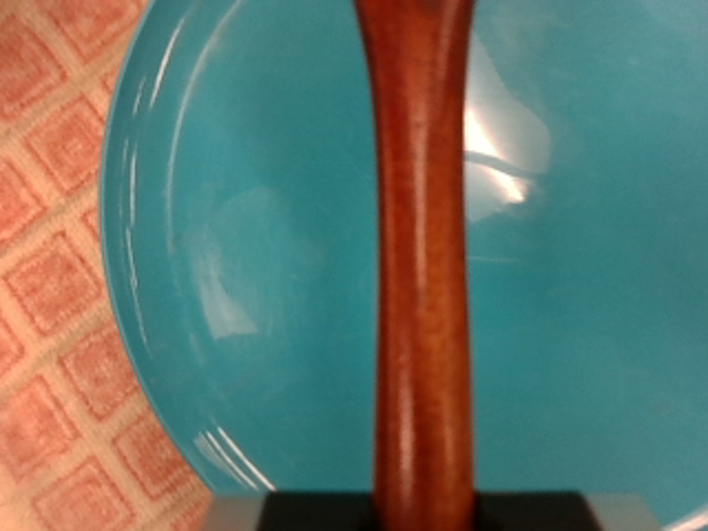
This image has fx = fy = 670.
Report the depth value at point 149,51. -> 14.6 centimeters
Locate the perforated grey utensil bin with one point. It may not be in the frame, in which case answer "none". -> none
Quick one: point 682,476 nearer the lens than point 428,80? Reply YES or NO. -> NO
